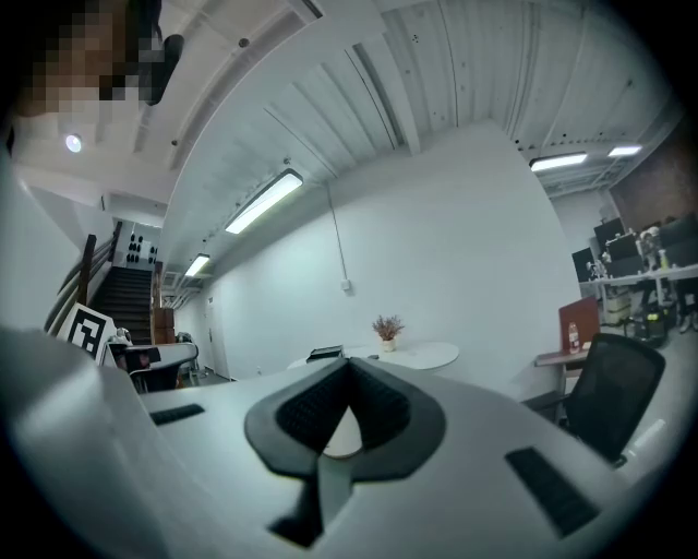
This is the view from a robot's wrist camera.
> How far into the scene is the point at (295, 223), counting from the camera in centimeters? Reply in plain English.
Approximately 199 cm.
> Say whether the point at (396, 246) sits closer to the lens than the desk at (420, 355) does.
no
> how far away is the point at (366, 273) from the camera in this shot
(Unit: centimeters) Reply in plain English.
I'd estimate 145 cm.
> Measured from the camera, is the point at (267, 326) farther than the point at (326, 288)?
yes
